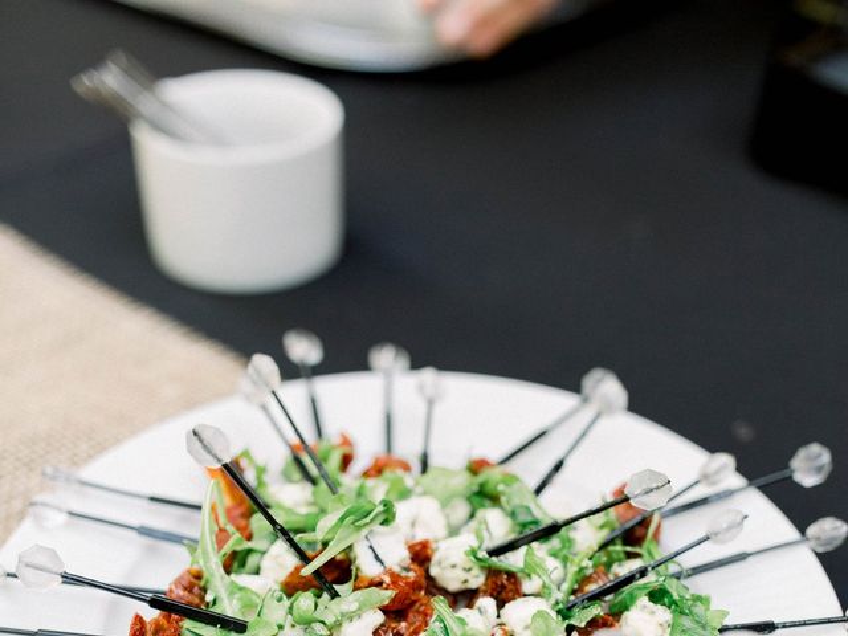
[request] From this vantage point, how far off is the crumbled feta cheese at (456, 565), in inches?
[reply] 18.6 inches
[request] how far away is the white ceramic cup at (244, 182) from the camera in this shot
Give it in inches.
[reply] 25.9 inches
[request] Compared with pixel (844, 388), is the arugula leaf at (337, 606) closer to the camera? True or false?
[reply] true
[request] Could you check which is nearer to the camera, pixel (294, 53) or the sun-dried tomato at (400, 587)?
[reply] the sun-dried tomato at (400, 587)
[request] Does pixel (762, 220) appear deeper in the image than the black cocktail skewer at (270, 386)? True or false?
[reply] true
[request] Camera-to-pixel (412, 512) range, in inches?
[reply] 19.3 inches
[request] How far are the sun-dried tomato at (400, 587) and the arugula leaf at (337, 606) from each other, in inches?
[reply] 0.8 inches
